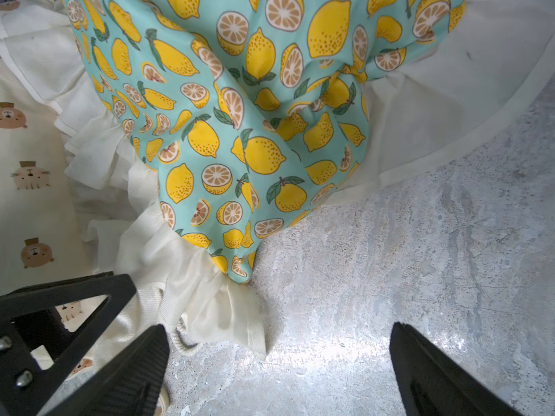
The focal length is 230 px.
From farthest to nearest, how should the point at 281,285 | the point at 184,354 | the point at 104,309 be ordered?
the point at 184,354 > the point at 281,285 > the point at 104,309

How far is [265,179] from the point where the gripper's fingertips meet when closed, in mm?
80

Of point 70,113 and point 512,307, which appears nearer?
point 512,307

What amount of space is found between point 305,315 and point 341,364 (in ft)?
0.146

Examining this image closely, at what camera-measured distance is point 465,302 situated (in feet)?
0.561

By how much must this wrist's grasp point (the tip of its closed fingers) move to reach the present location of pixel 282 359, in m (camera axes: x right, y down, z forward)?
(0.006, 0.077, 0.117)

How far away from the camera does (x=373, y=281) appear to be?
0.623ft

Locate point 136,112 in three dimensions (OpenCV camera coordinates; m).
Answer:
(-0.120, -0.076, 0.192)

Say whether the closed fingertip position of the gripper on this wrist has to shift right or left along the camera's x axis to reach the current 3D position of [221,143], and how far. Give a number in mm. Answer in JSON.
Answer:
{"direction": "left", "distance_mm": 36}

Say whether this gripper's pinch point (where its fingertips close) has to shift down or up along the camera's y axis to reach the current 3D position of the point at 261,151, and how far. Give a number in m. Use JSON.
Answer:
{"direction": "up", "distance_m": 0.080}

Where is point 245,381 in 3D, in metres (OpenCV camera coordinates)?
(-0.031, 0.156, 0.224)

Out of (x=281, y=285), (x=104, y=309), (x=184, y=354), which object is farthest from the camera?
(x=184, y=354)

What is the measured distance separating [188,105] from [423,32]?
0.168m

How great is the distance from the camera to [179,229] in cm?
17.4

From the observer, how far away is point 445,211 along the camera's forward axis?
177 mm

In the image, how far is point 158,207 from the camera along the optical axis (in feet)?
0.657

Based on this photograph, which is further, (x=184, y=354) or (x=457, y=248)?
(x=184, y=354)

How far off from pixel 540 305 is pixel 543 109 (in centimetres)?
12.1

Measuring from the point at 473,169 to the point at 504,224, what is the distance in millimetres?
40

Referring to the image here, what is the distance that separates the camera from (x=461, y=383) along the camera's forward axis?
6.5 centimetres

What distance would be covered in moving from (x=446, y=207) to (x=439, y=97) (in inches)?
2.97

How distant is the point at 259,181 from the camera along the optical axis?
14.0cm

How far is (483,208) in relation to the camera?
6.68 inches

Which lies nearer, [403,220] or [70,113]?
[403,220]

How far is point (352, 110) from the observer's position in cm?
16.3

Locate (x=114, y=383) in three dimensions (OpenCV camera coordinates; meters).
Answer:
(-0.049, 0.049, 0.068)

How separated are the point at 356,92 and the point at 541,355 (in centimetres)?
20.1
